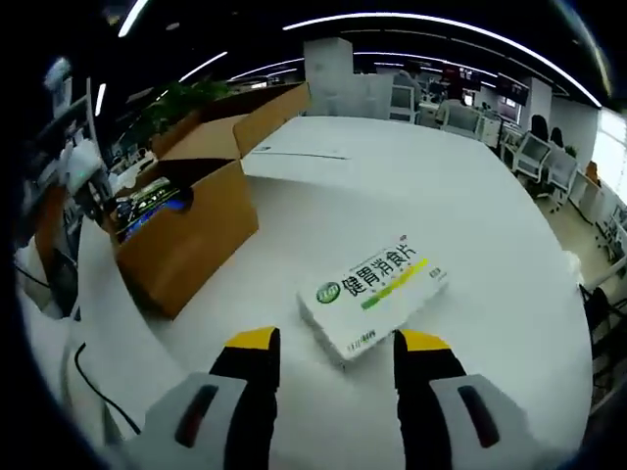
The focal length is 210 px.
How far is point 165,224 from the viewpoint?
0.418ft

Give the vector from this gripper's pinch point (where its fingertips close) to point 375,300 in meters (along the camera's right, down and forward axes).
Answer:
(0.021, -0.014, 0.006)

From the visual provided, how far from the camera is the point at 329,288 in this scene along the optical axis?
143mm

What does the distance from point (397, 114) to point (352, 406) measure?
2813 millimetres

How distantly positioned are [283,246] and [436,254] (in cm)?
16.7

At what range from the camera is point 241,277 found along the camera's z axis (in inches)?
7.52

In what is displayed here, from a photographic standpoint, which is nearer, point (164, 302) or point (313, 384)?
point (313, 384)

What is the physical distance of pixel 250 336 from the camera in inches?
3.68

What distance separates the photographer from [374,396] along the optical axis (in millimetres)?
107

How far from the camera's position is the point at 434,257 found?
0.652ft

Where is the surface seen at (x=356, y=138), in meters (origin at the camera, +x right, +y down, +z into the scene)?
(0.079, -0.294, 0.545)

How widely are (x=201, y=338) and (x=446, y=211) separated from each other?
0.330 metres

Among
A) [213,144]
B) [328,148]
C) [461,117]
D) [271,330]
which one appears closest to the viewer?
[271,330]

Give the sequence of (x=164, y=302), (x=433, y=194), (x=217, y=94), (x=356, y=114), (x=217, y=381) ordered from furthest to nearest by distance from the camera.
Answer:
(x=356, y=114), (x=217, y=94), (x=433, y=194), (x=164, y=302), (x=217, y=381)

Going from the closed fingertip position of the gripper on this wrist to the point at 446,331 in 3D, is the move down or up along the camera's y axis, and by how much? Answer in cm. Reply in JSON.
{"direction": "down", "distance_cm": 2.0}

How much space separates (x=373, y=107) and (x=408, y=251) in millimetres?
982

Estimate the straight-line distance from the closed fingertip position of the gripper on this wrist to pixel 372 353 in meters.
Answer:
0.035

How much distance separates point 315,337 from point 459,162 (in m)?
0.521

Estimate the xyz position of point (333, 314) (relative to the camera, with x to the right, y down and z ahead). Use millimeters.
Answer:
(3, 49, 128)

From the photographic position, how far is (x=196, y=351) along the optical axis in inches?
5.08

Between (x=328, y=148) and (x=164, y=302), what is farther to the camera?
(x=328, y=148)

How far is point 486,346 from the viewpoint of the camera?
117mm

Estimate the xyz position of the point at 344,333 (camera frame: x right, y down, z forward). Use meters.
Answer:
(0.010, 0.058, 0.119)

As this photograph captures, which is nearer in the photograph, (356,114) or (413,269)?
(413,269)

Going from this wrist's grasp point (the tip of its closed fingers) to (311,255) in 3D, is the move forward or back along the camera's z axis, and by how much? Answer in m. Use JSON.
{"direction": "forward", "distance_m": 0.083}

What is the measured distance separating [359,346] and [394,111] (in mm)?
2789

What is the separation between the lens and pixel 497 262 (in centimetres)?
18.2
